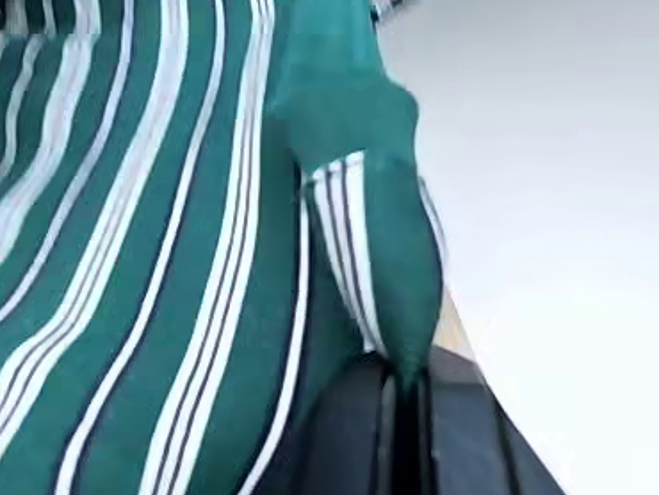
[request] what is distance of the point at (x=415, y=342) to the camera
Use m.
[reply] 0.080 m
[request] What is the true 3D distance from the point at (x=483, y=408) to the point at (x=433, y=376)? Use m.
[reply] 0.008 m
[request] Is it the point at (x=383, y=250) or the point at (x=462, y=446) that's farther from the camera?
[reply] the point at (x=383, y=250)
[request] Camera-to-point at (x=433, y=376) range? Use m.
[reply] 0.072 m
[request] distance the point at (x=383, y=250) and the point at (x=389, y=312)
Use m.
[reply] 0.011 m
